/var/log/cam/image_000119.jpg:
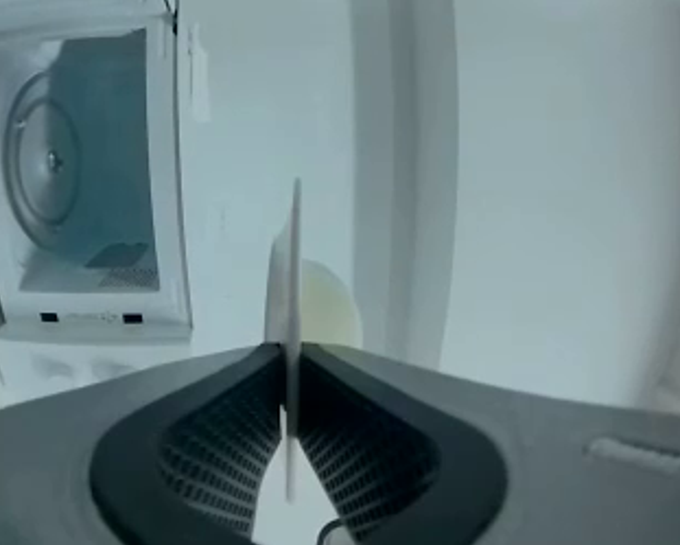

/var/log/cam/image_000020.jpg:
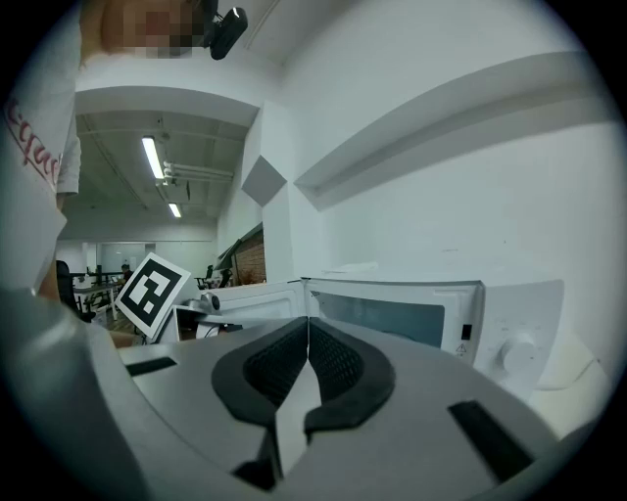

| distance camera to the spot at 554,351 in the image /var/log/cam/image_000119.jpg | 0.926 m |
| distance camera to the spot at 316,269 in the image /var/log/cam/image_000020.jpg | 0.779 m |
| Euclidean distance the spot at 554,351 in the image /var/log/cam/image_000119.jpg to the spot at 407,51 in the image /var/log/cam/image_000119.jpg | 0.920 m |
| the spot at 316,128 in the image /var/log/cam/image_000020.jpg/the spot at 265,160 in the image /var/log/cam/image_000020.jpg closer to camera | the spot at 316,128 in the image /var/log/cam/image_000020.jpg |
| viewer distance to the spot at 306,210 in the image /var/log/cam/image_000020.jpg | 0.794 m |
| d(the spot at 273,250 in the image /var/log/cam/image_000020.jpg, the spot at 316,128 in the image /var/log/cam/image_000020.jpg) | 0.712 m |
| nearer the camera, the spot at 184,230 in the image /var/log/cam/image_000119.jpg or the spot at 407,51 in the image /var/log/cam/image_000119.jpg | the spot at 184,230 in the image /var/log/cam/image_000119.jpg |
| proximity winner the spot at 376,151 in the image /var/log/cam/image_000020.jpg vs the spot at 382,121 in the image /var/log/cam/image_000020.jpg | the spot at 382,121 in the image /var/log/cam/image_000020.jpg |
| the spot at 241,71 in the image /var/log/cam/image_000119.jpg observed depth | 0.549 m |
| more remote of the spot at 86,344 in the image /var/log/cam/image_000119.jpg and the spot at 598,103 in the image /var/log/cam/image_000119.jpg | the spot at 598,103 in the image /var/log/cam/image_000119.jpg |
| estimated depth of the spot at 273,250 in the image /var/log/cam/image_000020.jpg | 0.893 m |
